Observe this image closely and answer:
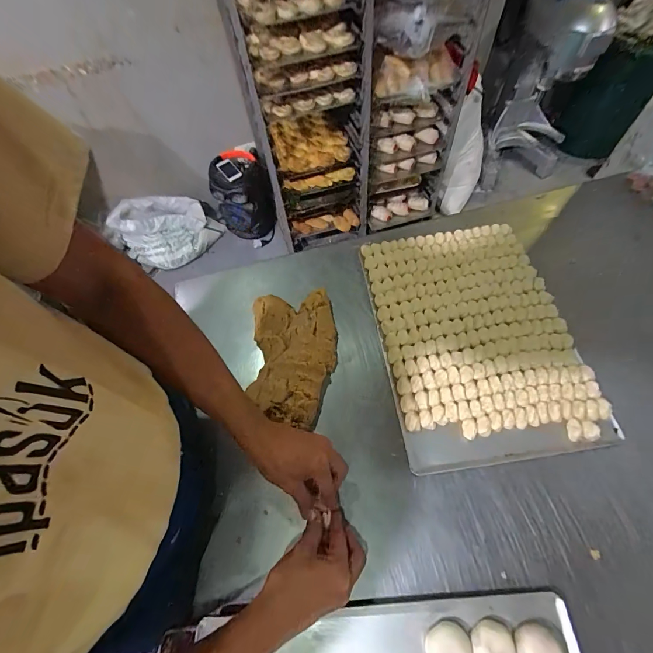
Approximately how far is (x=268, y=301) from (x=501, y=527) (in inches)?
21.10

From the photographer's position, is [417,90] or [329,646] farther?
[417,90]

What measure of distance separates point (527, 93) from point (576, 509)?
7.792ft

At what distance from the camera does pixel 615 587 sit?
46.1cm

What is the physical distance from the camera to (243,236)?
2.063 meters

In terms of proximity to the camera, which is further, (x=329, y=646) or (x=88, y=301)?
(x=329, y=646)

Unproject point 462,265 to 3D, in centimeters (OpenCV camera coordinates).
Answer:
(28.2, -12.7, 70.8)

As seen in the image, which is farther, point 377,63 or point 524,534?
point 377,63

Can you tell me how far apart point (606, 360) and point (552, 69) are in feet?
6.252

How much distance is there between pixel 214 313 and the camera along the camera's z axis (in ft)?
2.487

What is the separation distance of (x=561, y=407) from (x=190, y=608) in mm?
626

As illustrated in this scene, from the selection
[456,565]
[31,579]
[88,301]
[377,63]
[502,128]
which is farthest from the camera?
[502,128]

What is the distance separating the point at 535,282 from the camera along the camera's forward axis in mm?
678

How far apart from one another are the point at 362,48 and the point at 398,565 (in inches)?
55.43

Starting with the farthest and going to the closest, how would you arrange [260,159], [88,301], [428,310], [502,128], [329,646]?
[502,128], [260,159], [428,310], [329,646], [88,301]

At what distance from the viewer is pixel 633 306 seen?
0.702 m

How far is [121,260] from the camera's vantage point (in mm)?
375

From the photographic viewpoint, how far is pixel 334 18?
1.114 metres

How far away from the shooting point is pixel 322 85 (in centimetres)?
124.5

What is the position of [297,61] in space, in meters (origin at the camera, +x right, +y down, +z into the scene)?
(-0.102, -0.913, 1.174)

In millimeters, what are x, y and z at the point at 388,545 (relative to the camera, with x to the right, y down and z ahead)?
(89, 316, 490)

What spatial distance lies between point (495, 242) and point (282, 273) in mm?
464

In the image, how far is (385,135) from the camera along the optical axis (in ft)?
4.892
